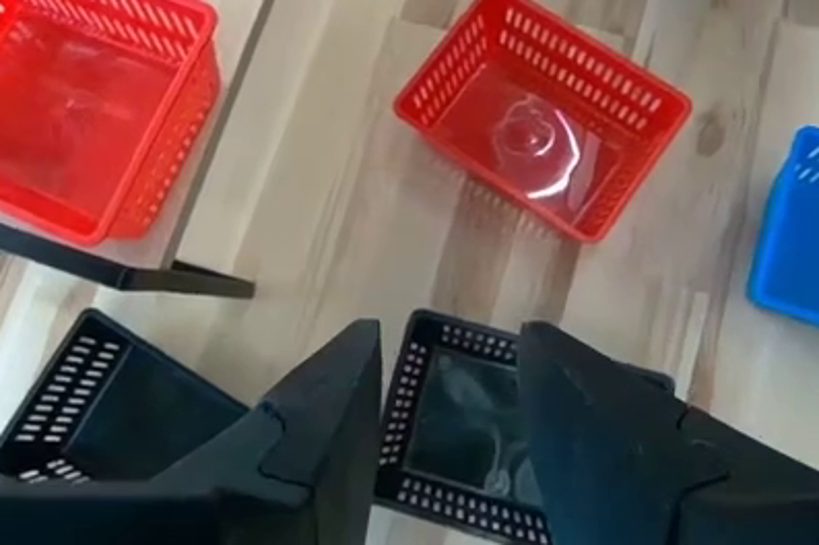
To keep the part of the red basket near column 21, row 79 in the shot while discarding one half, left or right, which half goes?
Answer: Right
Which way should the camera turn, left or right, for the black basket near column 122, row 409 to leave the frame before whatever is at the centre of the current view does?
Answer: Right
